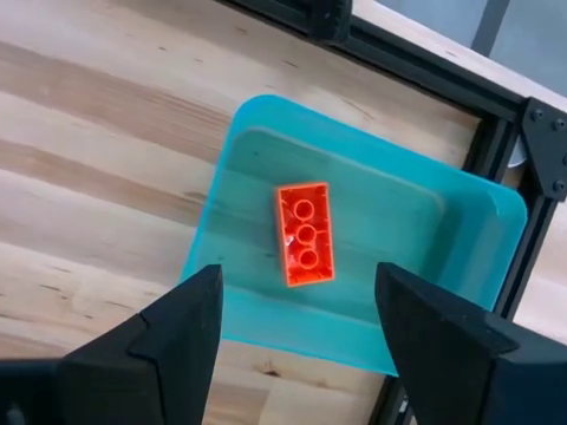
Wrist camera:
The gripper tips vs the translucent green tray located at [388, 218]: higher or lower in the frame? lower
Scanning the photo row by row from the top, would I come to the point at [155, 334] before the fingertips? no
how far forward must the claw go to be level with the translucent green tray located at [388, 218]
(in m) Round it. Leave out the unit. 0.17
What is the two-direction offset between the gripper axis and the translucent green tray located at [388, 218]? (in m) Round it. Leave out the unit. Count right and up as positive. (0.08, -0.05)
